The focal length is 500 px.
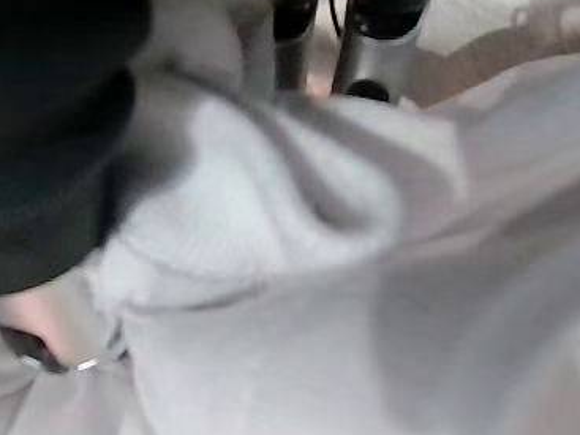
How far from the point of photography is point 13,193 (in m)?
0.069

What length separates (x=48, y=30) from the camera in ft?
0.199

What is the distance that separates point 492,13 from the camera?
654 mm

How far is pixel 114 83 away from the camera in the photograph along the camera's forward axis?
7.3 centimetres

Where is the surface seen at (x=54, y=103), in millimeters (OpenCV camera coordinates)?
(-32, -16, 65)

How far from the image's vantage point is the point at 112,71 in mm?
72

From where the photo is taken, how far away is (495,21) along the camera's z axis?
657 mm

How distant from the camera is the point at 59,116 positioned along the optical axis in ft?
0.222

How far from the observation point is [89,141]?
0.234 feet

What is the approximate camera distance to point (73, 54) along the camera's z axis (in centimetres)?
6.4
